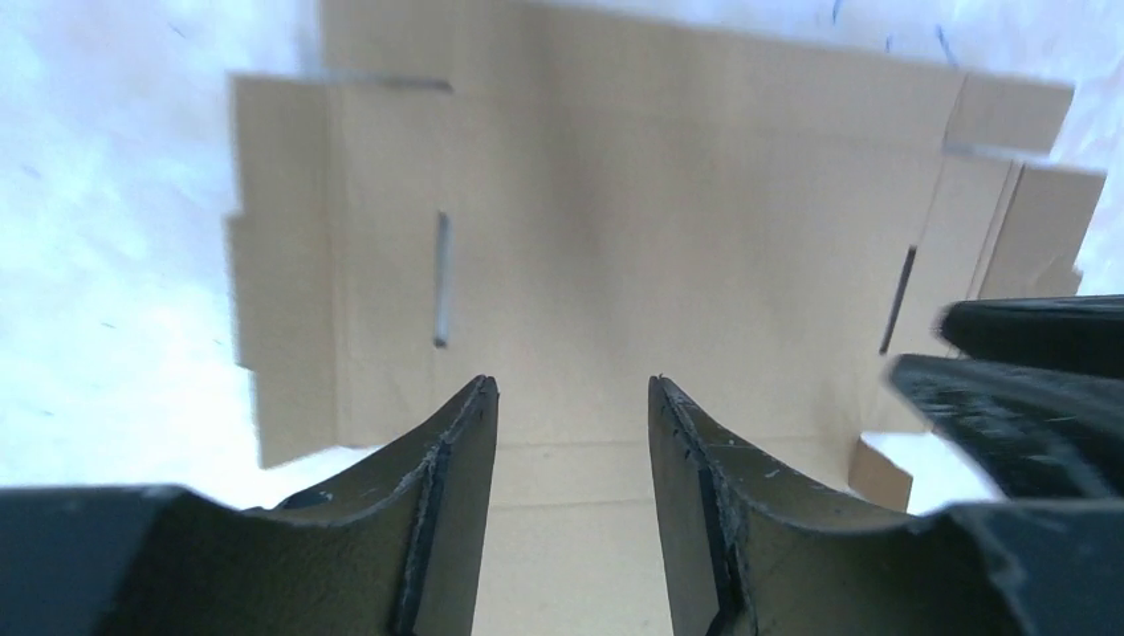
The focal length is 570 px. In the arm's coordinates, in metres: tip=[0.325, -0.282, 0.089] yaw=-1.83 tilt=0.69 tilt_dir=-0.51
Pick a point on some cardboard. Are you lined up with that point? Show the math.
Cardboard: pixel (513, 49)
Spot straight below the gripper: (533, 329)
Gap right in the image ≈ -0.007 m
Gap up in the image ≈ 0.100 m
Image right, in the arm's axes = (cos(yaw), sin(yaw)) = (cos(-1.83), sin(-1.83)) = (-0.256, -0.967)
Image up, in the arm's axes = (-sin(yaw), cos(yaw)) = (0.967, -0.256)
Move = gap right × image right + gap up × image up = -0.007 × (-0.256, -0.967) + 0.100 × (0.967, -0.256) = (0.098, -0.019) m
New position = tip + move = (0.325, -0.282) + (0.098, -0.019) = (0.423, -0.301) m
Length of the move = √(0.098² + (-0.019)²) = 0.100 m
Lined up (within 0.02 m)? 0.100 ≥ 0.02, so no
